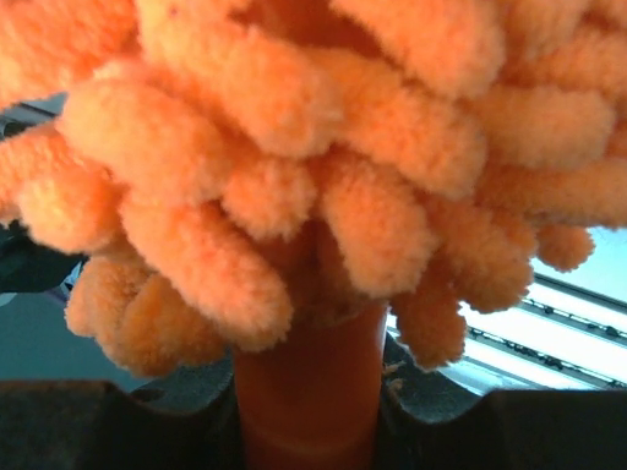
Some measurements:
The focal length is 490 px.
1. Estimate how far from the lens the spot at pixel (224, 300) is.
Roughly 54 mm.
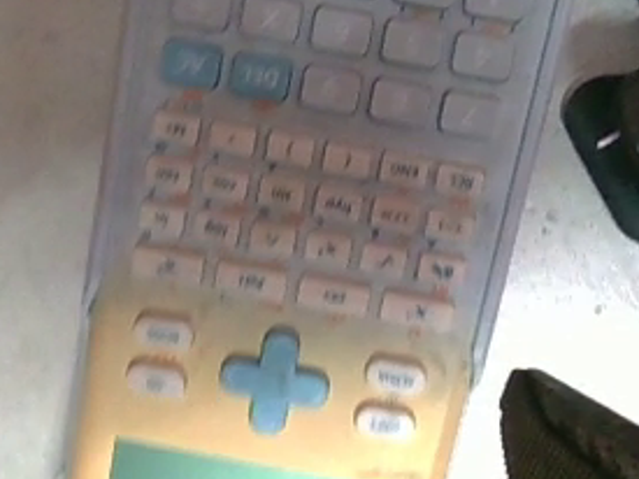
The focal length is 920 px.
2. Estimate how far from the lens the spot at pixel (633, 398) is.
Roughly 203 mm.
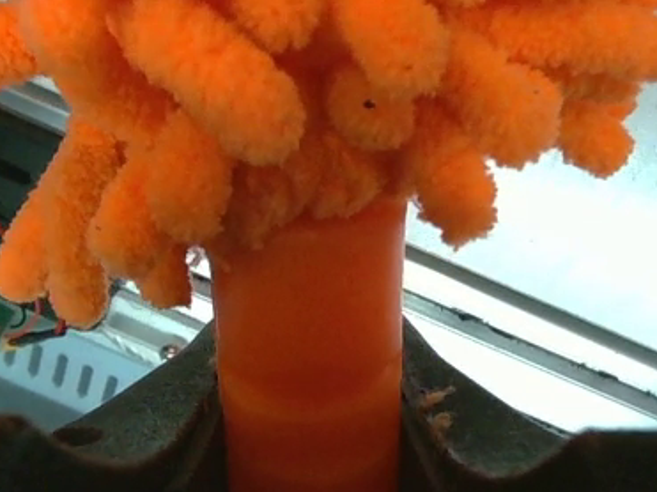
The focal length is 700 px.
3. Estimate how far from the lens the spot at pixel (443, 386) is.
Roughly 97 mm.
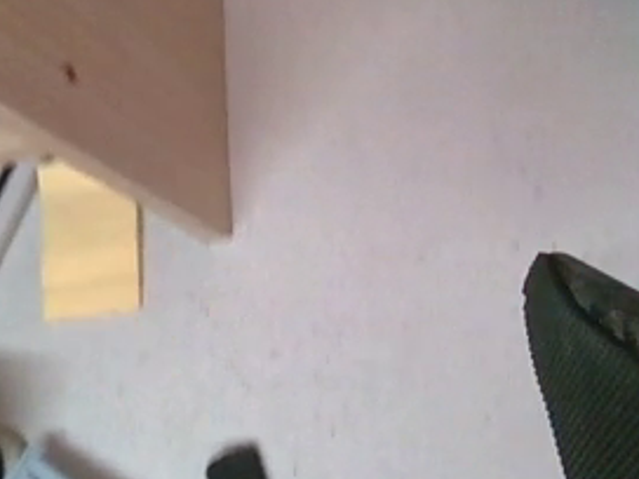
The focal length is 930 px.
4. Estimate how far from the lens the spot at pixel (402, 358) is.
Roughly 362 mm.
